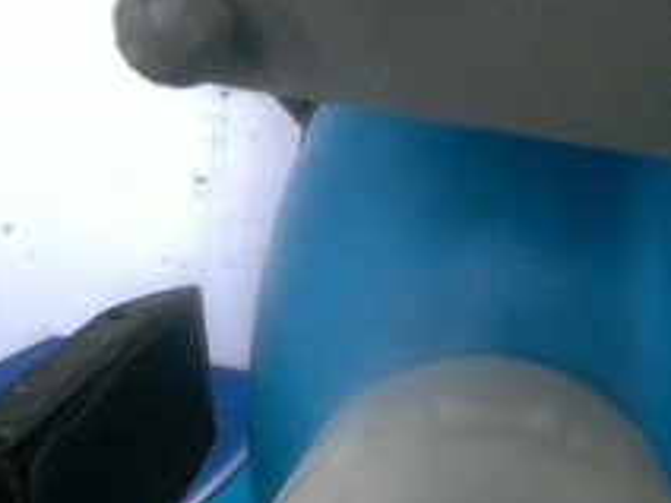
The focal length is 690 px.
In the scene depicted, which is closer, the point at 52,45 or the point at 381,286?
the point at 381,286

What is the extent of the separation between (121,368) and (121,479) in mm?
14

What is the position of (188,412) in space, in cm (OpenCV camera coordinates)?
(-2.2, 2.5, 11.0)

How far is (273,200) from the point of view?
36.2cm

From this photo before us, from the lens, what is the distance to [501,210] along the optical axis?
8.2cm

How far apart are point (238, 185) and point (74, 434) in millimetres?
288

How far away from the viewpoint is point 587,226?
8.1 cm

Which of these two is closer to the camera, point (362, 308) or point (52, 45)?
point (362, 308)

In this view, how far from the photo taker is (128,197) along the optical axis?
15.08 inches

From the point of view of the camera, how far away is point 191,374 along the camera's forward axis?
0.365ft

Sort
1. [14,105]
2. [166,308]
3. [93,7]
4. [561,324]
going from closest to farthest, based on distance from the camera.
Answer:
[561,324] < [166,308] < [93,7] < [14,105]

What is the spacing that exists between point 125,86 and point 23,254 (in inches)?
4.50

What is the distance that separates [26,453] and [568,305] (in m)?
0.061

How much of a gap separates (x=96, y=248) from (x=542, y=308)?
350 millimetres

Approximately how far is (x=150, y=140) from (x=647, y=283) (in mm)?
324

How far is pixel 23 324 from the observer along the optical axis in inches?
16.56

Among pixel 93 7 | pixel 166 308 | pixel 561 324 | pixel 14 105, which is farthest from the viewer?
pixel 14 105

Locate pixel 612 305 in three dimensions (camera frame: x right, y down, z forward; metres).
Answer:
(0.034, 0.007, 0.080)

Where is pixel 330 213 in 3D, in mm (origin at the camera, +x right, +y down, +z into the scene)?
(0, -5, 95)

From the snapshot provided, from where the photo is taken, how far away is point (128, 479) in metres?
0.093

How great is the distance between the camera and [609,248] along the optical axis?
0.081m

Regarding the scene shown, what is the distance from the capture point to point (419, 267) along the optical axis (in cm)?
8.5
